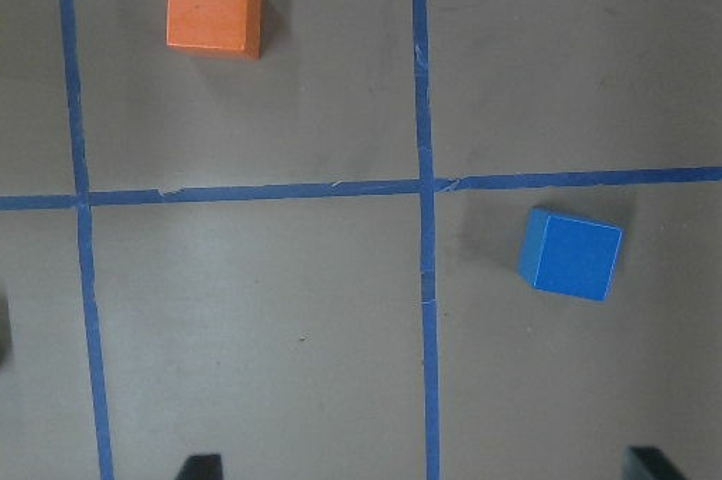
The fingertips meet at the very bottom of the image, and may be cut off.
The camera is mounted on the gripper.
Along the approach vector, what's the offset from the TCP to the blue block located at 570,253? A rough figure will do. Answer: 26 centimeters
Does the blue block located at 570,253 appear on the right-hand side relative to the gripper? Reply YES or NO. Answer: YES
